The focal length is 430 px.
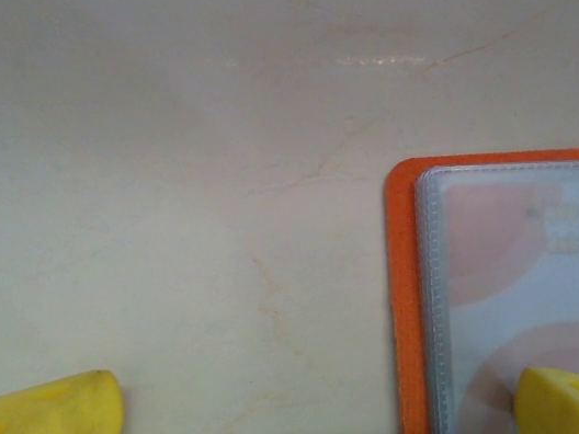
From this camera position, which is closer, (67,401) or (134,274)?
(67,401)

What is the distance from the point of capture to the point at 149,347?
0.330 ft

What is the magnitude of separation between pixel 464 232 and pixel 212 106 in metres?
0.069

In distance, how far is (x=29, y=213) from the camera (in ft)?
0.343

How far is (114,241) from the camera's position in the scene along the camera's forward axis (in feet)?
0.340

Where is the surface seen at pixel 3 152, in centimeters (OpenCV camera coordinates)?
(-6.8, -1.5, 10.6)

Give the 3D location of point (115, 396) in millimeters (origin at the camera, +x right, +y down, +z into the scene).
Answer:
(-37, 39, 93)

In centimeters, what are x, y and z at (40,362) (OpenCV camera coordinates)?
(-5.7, 3.3, 10.0)

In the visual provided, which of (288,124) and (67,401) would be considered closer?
(67,401)

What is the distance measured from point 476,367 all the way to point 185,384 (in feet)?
0.225

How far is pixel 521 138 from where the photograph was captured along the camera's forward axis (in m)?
0.107

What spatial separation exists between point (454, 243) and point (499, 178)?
0.020m

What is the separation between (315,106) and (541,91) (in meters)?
0.059

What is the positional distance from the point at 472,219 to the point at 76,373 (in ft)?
0.330

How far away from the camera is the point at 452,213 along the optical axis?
104 mm

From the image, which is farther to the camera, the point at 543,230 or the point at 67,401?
the point at 543,230

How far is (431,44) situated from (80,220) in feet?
0.319

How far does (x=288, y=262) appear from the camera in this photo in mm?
103

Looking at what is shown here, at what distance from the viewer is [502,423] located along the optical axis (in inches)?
3.81

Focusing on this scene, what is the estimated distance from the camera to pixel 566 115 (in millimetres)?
107

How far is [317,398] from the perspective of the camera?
0.324ft
